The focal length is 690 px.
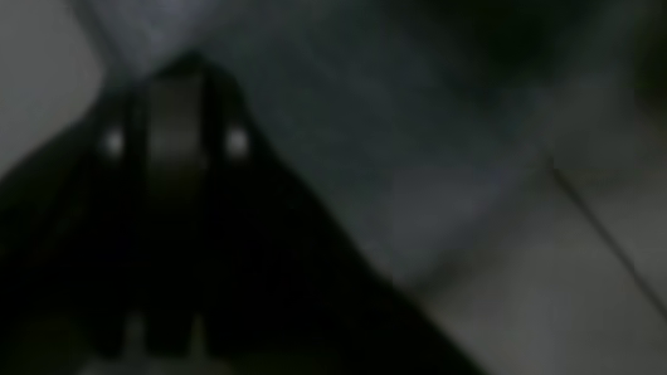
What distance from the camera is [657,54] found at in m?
0.125

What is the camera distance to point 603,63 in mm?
126

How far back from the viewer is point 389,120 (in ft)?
0.436

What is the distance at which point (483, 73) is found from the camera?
0.129 m

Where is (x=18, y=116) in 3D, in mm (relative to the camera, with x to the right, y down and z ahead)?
(-84, -19, 170)

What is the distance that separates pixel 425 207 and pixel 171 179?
57 millimetres

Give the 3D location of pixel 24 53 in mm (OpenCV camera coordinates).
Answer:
(-81, -35, 167)

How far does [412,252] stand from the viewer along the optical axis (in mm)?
135

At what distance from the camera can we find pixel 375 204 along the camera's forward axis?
0.135 m

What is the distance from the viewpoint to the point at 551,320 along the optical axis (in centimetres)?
13.6

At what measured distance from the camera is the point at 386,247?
0.445 feet

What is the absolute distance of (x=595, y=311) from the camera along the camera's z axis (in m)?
0.134

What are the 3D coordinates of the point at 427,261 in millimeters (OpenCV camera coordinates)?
(16, 13, 135)
